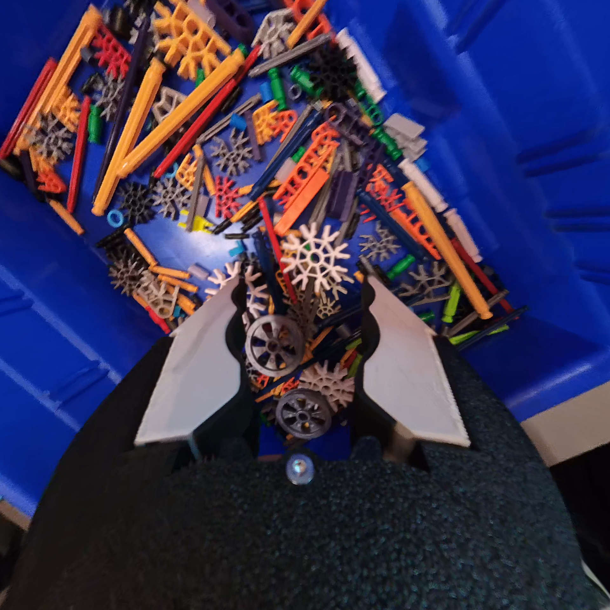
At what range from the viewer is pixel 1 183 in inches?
5.59

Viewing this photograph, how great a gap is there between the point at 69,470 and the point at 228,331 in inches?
2.04

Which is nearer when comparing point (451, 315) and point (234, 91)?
point (234, 91)

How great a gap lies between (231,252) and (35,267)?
9.8 cm

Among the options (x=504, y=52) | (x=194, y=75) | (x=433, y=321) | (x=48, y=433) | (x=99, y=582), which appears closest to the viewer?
(x=99, y=582)

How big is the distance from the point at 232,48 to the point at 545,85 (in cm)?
13.5

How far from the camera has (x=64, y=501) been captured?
50 mm

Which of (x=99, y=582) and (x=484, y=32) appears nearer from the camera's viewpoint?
(x=99, y=582)

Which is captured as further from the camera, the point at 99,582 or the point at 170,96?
the point at 170,96

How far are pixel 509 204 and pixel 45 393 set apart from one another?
209mm

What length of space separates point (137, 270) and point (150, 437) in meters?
0.127

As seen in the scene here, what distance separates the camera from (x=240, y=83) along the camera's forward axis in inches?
5.17

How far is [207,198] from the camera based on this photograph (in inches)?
5.80

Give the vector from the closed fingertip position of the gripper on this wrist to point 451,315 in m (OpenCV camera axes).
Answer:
(0.087, 0.022, 0.000)

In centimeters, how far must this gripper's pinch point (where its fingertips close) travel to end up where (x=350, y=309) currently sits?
3.3

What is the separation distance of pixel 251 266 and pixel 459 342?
134 mm

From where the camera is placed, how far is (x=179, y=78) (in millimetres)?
133

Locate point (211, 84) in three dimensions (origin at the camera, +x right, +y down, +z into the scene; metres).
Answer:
(-0.045, -0.106, 0.123)

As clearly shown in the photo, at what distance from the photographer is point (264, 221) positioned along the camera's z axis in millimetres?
149

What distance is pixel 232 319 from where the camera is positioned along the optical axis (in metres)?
0.099

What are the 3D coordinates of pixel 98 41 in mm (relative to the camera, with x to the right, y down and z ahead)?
(-102, -131, 127)

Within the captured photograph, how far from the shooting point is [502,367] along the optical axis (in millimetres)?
134

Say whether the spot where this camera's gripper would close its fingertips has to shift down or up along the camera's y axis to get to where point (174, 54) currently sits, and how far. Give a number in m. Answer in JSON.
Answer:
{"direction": "up", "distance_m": 0.106}

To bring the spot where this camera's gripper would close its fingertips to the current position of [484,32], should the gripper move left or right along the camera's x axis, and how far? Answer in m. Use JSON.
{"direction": "right", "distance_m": 0.051}

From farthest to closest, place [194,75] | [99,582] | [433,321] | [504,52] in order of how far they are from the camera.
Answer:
[433,321]
[194,75]
[504,52]
[99,582]

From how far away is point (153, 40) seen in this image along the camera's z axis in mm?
126

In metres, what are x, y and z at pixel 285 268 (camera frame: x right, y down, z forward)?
(-0.012, -0.021, 0.149)
